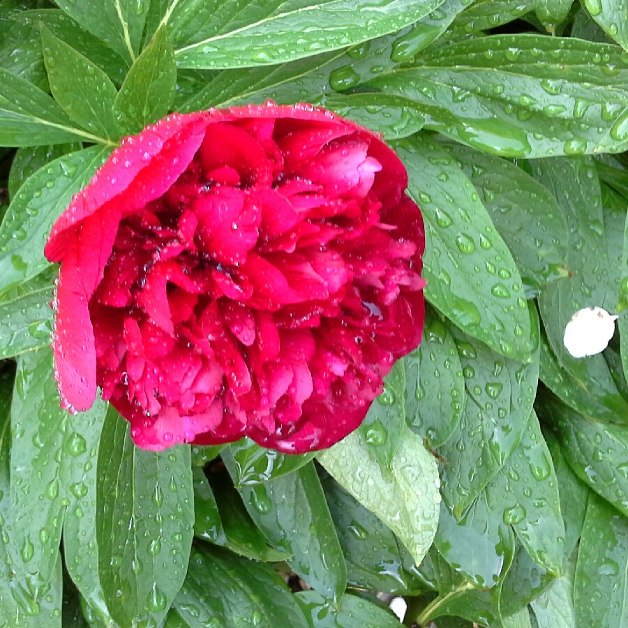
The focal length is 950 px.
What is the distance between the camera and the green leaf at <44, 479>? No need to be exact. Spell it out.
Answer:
thirty centimetres
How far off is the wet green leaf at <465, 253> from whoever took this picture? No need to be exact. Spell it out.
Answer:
thirty centimetres
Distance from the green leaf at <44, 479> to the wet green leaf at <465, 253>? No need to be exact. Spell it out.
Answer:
fifteen centimetres
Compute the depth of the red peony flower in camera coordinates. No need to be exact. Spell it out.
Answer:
twenty-two centimetres
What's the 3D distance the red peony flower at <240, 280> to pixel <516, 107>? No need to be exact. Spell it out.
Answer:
twelve centimetres
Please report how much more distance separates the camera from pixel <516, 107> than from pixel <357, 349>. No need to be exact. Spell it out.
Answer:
six centimetres
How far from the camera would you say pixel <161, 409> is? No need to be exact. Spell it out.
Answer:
twenty-four centimetres
